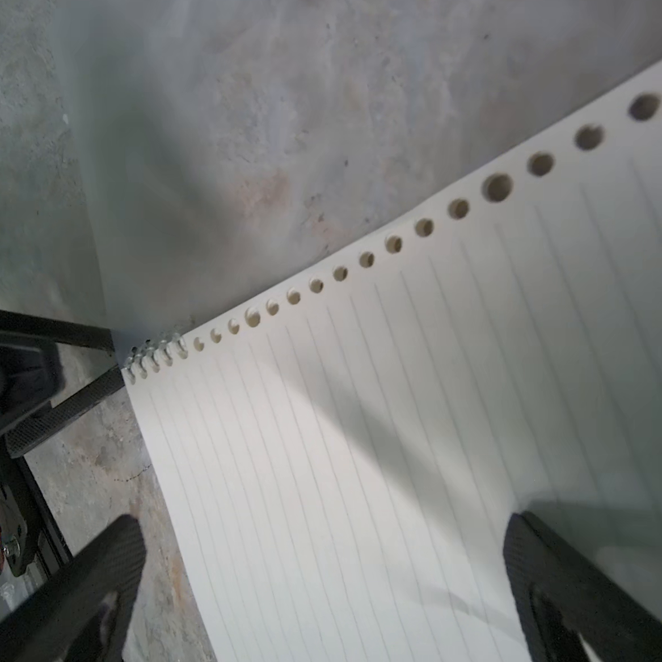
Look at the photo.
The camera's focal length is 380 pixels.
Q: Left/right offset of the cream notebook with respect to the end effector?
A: Right 6.0 cm
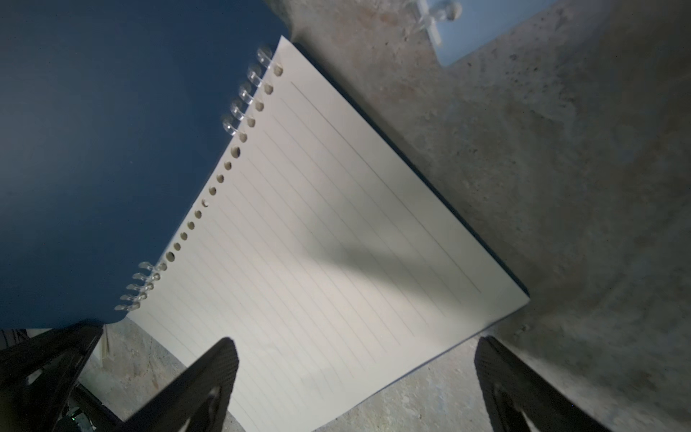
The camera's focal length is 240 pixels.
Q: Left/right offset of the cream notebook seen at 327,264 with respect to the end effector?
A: Left 1.2 cm
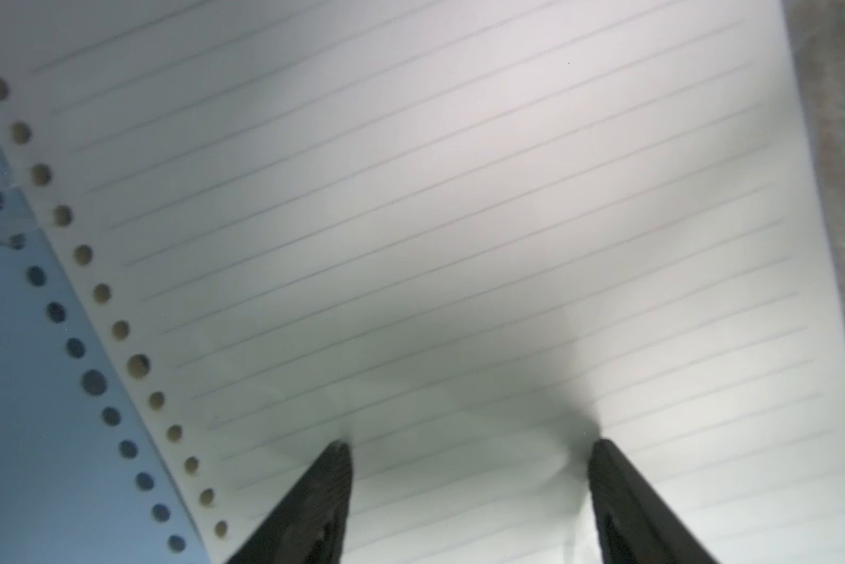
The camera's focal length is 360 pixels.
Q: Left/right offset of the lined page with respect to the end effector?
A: Left 1.0 cm
